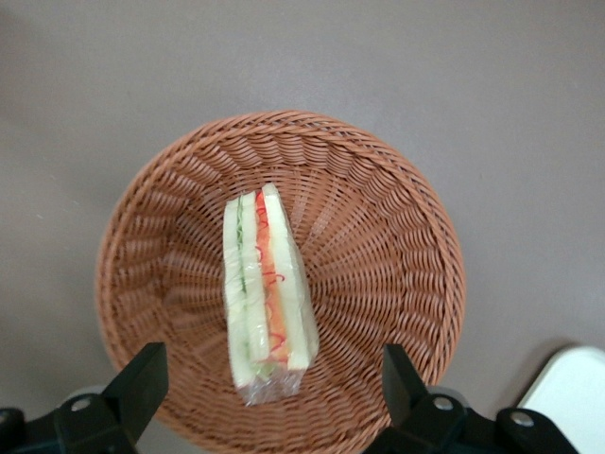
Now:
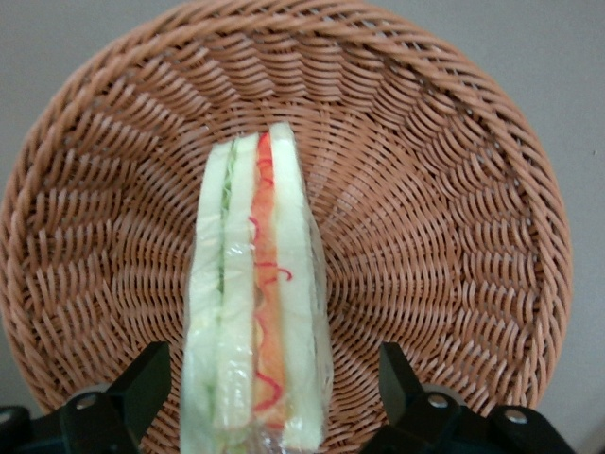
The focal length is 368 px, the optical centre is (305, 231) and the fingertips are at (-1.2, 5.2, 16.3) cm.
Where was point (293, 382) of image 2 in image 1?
[290, 334]
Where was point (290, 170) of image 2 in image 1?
[277, 215]
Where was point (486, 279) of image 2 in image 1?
[417, 269]
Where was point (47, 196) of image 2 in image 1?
[125, 246]
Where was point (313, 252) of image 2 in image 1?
[294, 263]
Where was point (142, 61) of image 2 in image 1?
[181, 159]
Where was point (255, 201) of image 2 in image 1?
[258, 236]
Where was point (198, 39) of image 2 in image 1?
[214, 143]
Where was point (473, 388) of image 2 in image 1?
[418, 344]
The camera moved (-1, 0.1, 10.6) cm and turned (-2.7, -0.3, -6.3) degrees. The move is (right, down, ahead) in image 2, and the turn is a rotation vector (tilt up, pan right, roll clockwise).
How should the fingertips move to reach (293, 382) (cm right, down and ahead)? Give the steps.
Same point in image 1: (290, 334)
Lens distortion: small
Without the rotation = (290, 334) rotated by (2.7, 0.3, 6.3) degrees = (282, 313)
Shift in y = 313 - 382 = -69 px
Pixels from centre = 313 - 231 = 82 px
Depth = (focal length * move down - pixels from centre * move ahead) / shift = (368 * 0.1 - 82 * 10.6) / (-69) = (36.8 - 869.2) / (-69) = -832.4 / (-69) = 12.1 cm
Right of the camera = (x - centre x) * depth / focal length = (293 - 305) * 12.1 / 368 = -0.4 cm
Down from the camera = (y - centre y) * depth / focal length = (382 - 231) * 12.1 / 368 = 5.0 cm
Offset = (right, down, depth) - fingertips = (-0.4, 5.0, 12.1) - (-1.2, 5.2, 16.3) = (0.8, -0.2, -4.2) cm
Between the fingers? maybe
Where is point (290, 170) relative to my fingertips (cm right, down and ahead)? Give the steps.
Same point in image 1: (277, 215)
Lens distortion: small
Without the rotation = (277, 215) rotated by (2.7, 0.3, 6.3) degrees = (282, 195)
Shift in y = 195 - 170 = 25 px
Pixels from centre = 195 - 231 = -36 px
Depth = (focal length * move down - pixels from centre * move ahead) / shift = (368 * 0.1 - (-36) * 10.6) / 25 = (36.8 - (-381.6)) / 25 = 418.4 / 25 = 16.7 cm
Right of the camera = (x - centre x) * depth / focal length = (290 - 305) * 16.7 / 368 = -0.7 cm
Down from the camera = (y - centre y) * depth / focal length = (170 - 231) * 16.7 / 368 = -2.8 cm
Offset = (right, down, depth) - fingertips = (-0.7, -2.8, 16.7) - (-1.2, 5.2, 16.3) = (0.5, -8.0, 0.4) cm
Between the fingers? no
